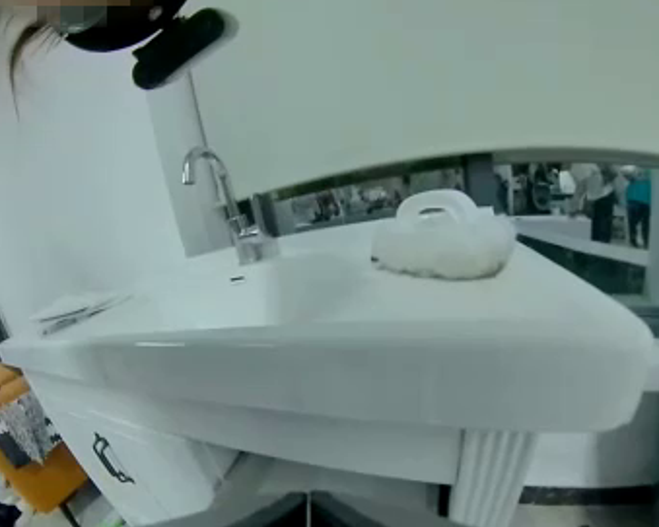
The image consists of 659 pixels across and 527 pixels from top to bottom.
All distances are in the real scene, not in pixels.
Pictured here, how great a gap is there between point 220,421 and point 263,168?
2.515ft

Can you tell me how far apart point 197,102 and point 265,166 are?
13.28 inches

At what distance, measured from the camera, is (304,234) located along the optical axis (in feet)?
2.205

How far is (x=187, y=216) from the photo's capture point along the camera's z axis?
0.839 metres

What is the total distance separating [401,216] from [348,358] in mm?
282

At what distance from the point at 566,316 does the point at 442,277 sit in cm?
17.8

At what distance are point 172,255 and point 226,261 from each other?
0.250 m

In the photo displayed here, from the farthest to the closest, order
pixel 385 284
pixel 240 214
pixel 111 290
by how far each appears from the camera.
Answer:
pixel 111 290, pixel 240 214, pixel 385 284

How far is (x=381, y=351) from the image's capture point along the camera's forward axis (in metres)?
0.128

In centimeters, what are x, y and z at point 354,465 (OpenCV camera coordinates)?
(2.2, 15.8, 19.5)

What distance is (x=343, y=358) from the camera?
0.136 meters

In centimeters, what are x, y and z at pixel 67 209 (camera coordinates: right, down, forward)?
(-105.8, -28.8, 98.2)

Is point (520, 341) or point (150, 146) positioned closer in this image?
point (520, 341)

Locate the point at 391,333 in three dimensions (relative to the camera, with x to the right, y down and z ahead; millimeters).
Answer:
(29, 31, 131)

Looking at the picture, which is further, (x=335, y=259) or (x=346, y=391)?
(x=335, y=259)

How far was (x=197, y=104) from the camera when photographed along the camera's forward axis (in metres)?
0.887

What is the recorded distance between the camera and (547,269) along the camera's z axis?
220 millimetres

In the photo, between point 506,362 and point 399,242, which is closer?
point 506,362

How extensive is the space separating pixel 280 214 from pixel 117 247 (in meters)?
0.668

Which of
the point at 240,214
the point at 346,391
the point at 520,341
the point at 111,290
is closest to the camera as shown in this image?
the point at 520,341

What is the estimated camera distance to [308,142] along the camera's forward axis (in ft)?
2.633

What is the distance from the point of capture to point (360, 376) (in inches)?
5.28

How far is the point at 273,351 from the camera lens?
150mm
